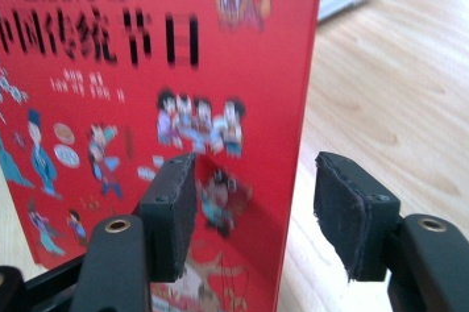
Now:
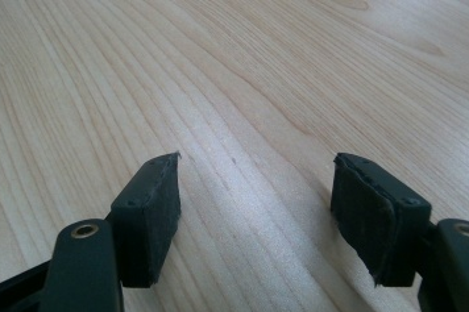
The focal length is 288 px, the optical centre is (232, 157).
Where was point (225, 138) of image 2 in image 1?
hidden
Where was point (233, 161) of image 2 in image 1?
hidden
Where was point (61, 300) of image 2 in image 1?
on the gripper
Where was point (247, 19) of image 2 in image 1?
hidden
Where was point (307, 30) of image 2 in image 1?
hidden
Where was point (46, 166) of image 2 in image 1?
hidden
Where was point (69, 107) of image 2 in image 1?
hidden
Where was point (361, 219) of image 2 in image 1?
on the gripper
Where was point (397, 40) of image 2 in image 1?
[417, 176]
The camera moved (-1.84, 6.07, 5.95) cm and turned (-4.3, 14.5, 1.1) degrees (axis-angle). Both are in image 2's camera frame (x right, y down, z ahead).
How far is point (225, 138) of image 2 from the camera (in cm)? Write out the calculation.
Same point in image 1: hidden, so can't triangulate
Depth: about 12.3 cm
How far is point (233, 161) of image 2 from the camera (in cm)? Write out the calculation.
Same point in image 1: hidden, so can't triangulate
Depth: about 11.8 cm
